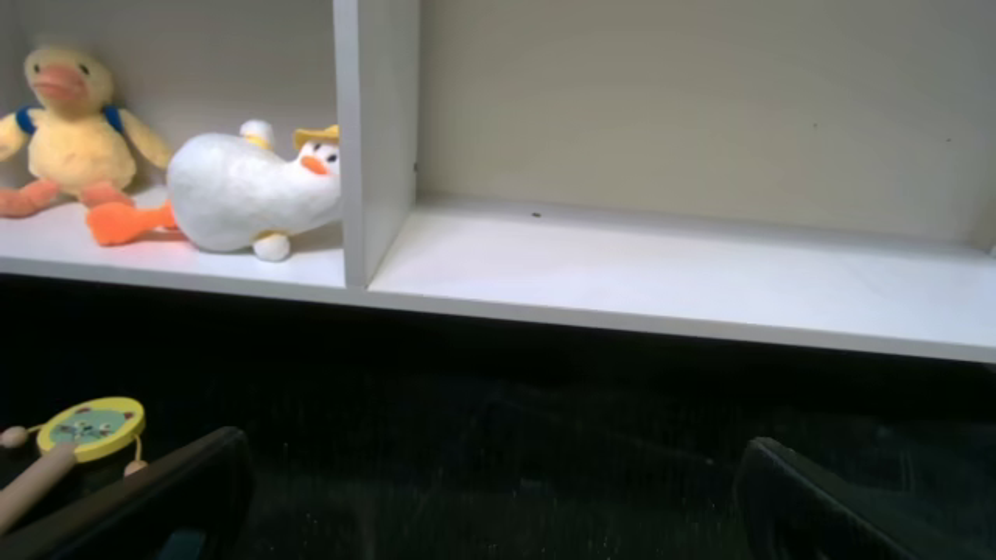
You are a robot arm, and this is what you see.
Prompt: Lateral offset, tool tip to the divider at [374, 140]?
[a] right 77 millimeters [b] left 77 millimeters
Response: b

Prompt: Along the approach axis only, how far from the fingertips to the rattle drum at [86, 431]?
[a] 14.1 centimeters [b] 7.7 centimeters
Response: a

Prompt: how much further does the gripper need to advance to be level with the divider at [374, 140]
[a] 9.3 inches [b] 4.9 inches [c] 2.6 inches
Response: a

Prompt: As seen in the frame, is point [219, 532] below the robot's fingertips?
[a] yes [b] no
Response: a

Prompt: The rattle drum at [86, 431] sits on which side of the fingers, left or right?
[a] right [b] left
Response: b

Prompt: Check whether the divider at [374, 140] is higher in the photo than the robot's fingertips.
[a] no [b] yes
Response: b

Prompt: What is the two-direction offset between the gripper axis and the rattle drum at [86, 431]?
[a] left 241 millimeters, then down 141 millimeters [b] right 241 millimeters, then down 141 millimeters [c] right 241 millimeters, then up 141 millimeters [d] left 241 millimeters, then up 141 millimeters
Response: a

